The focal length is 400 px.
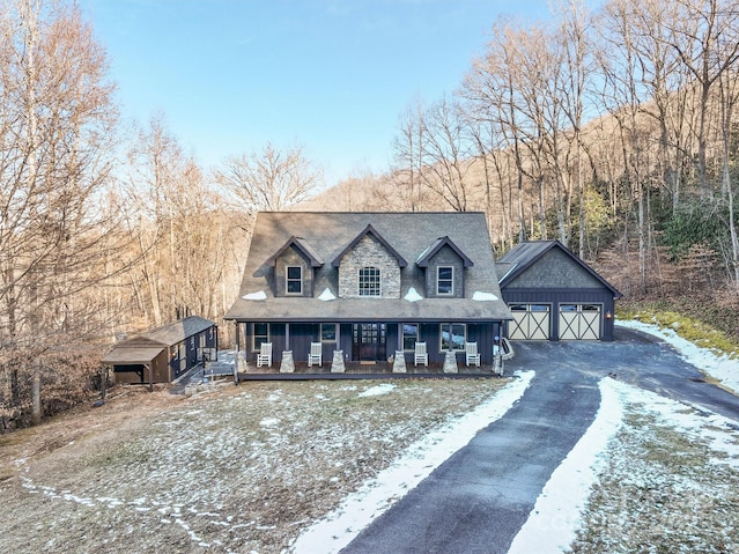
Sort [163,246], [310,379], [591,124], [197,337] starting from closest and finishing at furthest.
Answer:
[310,379]
[197,337]
[163,246]
[591,124]

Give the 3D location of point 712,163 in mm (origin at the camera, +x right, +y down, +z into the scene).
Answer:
(24642, -8126, 28948)

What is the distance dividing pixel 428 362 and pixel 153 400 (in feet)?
34.1

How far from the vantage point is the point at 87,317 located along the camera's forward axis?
381 inches

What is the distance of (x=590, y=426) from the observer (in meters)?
10.3

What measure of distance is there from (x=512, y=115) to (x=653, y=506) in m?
28.8

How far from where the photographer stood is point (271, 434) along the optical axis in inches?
414

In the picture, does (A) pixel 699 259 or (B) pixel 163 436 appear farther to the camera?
(A) pixel 699 259

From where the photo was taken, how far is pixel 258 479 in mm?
8284

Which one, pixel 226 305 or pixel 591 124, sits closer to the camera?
pixel 226 305

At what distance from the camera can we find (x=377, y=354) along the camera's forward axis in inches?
666

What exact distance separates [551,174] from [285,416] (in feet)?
97.1

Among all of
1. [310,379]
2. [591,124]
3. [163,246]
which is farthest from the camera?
[591,124]

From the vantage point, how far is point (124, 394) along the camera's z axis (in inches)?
621

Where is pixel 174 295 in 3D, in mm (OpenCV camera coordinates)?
(-12809, 1217, 26504)

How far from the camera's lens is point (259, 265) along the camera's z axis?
17.8m

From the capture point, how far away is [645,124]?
1410 inches

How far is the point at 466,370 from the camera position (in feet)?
51.4

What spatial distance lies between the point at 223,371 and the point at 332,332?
4.62m

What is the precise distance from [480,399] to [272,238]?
456 inches

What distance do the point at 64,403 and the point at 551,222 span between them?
36.4 m

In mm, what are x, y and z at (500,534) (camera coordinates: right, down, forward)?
(2014, 3975, 6223)

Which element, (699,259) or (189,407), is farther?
(699,259)
